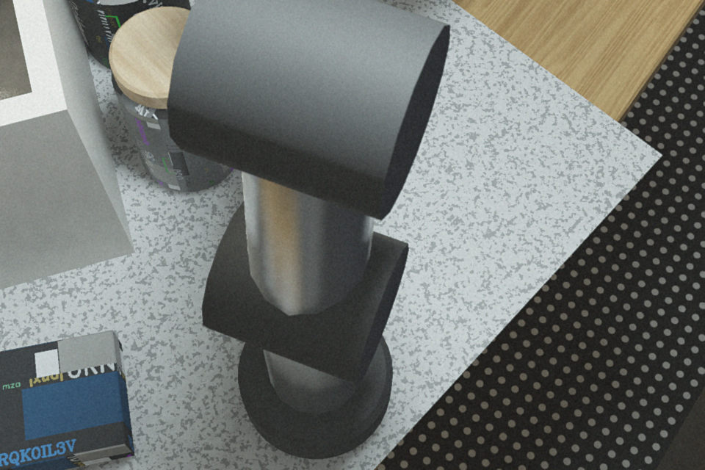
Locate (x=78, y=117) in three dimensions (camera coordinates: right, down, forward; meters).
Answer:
(-0.141, -0.060, 0.517)

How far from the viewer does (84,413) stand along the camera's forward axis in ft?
1.839

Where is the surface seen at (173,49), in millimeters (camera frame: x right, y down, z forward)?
(-99, -102, 557)

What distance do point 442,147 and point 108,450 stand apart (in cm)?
28.3

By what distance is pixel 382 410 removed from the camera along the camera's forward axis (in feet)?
1.833

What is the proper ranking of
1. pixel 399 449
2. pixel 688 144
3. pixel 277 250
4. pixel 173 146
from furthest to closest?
pixel 688 144 > pixel 399 449 > pixel 173 146 > pixel 277 250

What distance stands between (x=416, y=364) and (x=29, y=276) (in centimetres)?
24.2

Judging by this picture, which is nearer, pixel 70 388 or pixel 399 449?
pixel 70 388

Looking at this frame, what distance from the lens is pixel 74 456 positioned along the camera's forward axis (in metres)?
0.553

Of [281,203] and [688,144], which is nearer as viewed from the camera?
[281,203]

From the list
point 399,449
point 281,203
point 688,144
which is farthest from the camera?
point 688,144

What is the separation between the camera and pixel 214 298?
1.401ft

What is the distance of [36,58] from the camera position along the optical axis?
488 mm

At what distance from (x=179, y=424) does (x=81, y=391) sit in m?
0.060

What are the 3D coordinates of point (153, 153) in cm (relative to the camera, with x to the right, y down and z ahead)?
(-11.9, -4.9, 60.4)

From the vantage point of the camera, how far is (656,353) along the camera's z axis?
4.963 feet

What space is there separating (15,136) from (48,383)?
156 mm

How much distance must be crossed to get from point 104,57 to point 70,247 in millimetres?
143

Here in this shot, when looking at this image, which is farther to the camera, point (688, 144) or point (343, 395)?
point (688, 144)

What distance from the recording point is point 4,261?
59.0cm

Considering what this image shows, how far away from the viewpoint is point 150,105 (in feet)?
1.819

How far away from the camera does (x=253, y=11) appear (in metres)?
0.304

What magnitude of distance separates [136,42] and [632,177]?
32.5 centimetres
